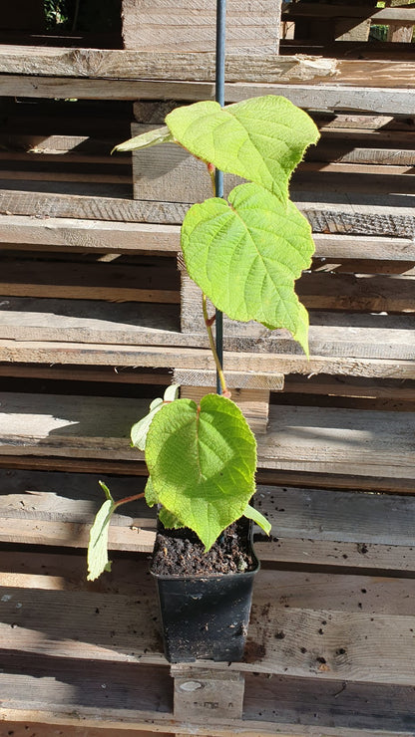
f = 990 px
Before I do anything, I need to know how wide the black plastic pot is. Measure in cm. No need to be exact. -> 12 centimetres wide.
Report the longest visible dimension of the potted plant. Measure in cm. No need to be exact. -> It measures roughly 48 centimetres.
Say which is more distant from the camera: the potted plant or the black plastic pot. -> The black plastic pot is farther.
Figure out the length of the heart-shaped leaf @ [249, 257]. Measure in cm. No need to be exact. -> 14 centimetres or so.
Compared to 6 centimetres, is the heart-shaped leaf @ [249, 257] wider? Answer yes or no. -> yes
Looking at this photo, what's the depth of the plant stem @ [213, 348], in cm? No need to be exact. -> Maybe 93 centimetres.
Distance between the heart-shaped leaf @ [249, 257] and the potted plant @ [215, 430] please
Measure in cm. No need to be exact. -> Best guess: 18 centimetres.
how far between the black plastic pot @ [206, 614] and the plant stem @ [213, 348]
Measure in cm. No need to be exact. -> approx 35 centimetres
